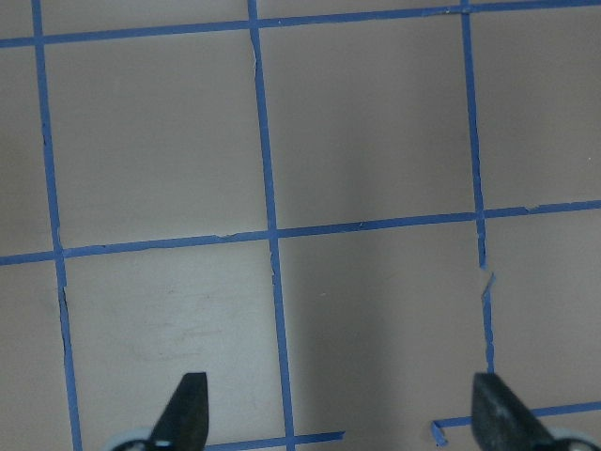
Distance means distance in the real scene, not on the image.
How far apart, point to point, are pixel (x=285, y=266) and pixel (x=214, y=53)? 0.254 m
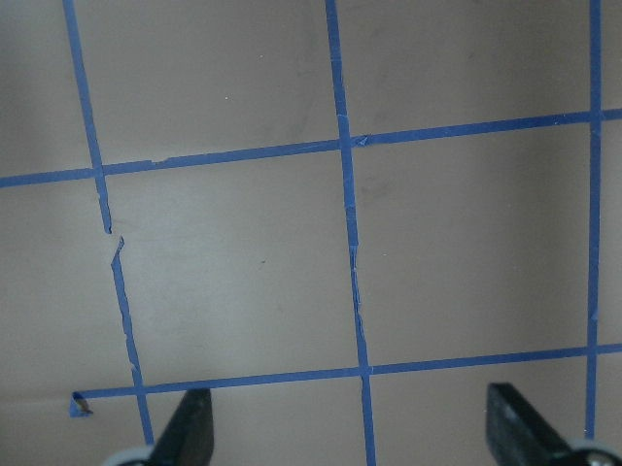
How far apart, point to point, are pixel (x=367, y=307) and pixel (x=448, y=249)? 0.101 m
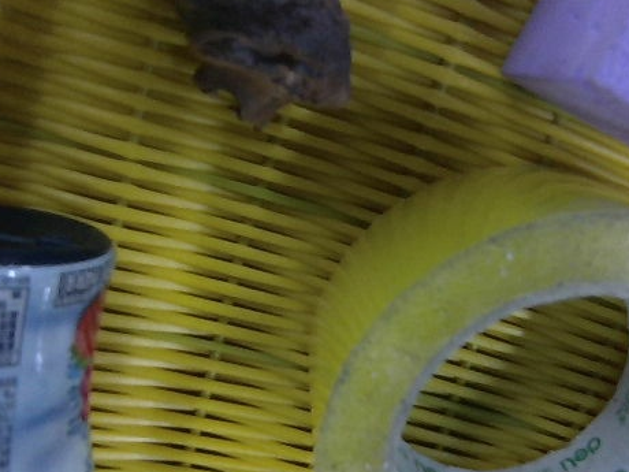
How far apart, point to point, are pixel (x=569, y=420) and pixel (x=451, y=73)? 0.111 m
